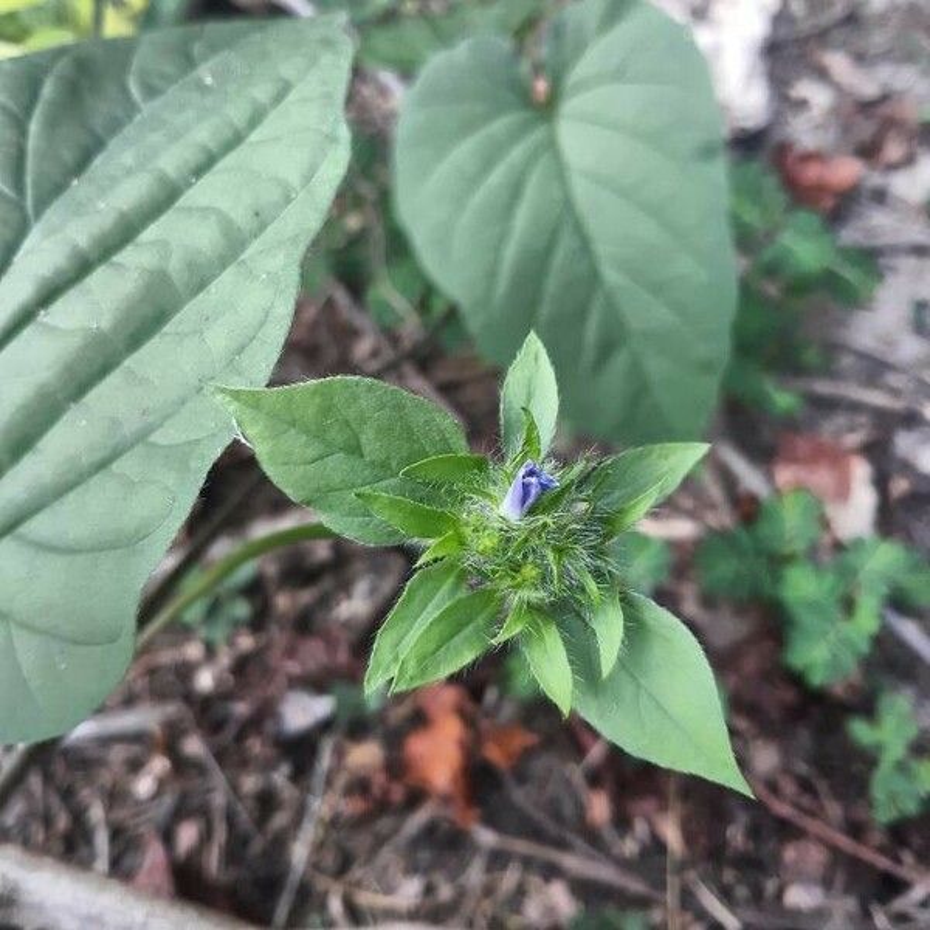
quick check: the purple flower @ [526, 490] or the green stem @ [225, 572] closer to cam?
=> the purple flower
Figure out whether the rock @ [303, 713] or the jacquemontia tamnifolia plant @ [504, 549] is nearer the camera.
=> the jacquemontia tamnifolia plant
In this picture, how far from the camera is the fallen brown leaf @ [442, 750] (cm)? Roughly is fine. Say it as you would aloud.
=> thirty-nine centimetres
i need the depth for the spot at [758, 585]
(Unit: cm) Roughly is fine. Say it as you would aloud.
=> thirty-eight centimetres
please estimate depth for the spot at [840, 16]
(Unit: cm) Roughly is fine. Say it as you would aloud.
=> forty-eight centimetres
